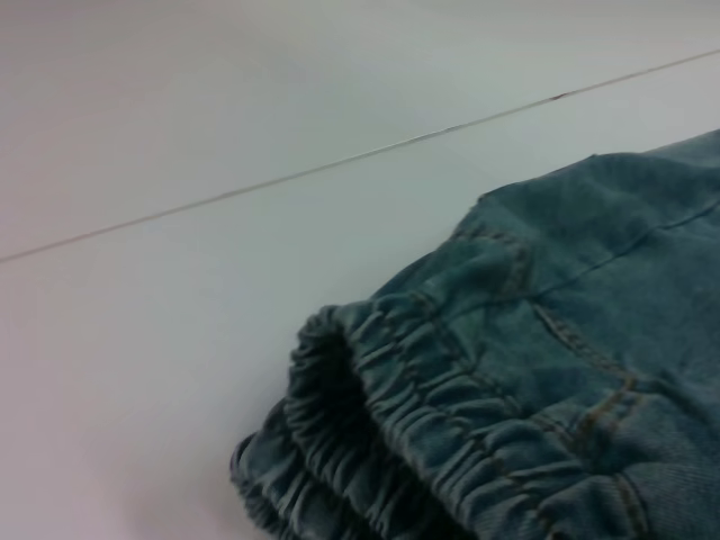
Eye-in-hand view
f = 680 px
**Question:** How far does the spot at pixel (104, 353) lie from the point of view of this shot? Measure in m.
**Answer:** 0.286

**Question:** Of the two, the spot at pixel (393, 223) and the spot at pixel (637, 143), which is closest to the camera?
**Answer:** spot at pixel (393, 223)

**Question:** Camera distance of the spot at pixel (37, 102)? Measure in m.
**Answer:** 0.505

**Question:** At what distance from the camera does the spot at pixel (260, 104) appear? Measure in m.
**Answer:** 0.513

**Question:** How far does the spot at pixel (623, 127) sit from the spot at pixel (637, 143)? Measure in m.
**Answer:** 0.027

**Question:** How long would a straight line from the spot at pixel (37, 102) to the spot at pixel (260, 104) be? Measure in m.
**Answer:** 0.161

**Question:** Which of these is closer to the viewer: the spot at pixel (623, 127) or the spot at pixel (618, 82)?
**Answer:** spot at pixel (623, 127)

